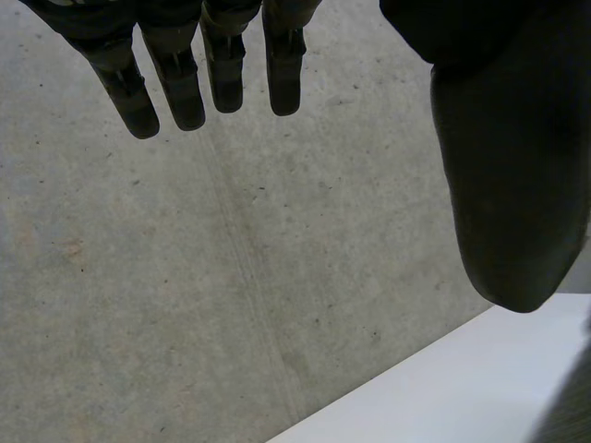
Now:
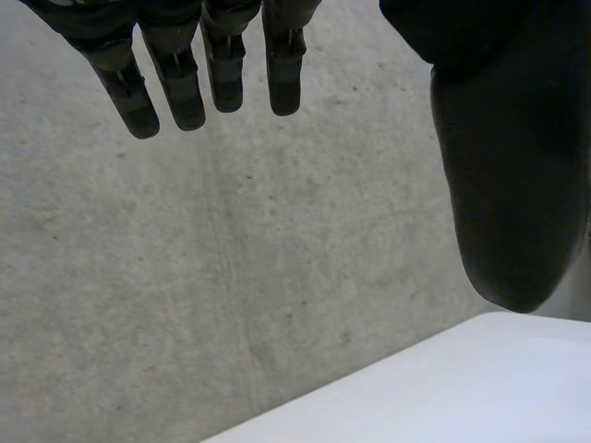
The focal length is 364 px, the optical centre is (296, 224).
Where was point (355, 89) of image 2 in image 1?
[355, 87]
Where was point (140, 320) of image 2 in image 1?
[173, 341]
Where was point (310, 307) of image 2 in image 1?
[337, 310]
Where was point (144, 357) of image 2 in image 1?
[180, 377]
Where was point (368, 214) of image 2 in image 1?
[384, 210]
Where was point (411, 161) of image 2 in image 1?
[420, 151]
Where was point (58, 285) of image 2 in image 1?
[91, 316]
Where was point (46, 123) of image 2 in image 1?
[62, 160]
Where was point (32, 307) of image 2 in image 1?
[69, 340]
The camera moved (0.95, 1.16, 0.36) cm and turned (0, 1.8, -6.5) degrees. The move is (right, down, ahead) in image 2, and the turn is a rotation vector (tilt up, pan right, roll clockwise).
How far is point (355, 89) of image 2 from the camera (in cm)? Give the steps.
In image 1: (355, 87)
Lens distortion: small
With the camera's turn undone = (355, 87) rotated by (0, -1.8, 6.5) degrees = (358, 95)
Disparity in y = 95 - 89 = 6 px, too small to triangulate
Depth by eye ≈ 81.2 cm
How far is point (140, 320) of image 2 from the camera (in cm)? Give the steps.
In image 1: (173, 341)
Lens distortion: small
With the camera's turn undone = (173, 341) rotated by (0, -1.8, 6.5) degrees = (147, 327)
Disparity in x = 147 - 140 = 7 px, too small to triangulate
Depth by eye ≈ 57.5 cm
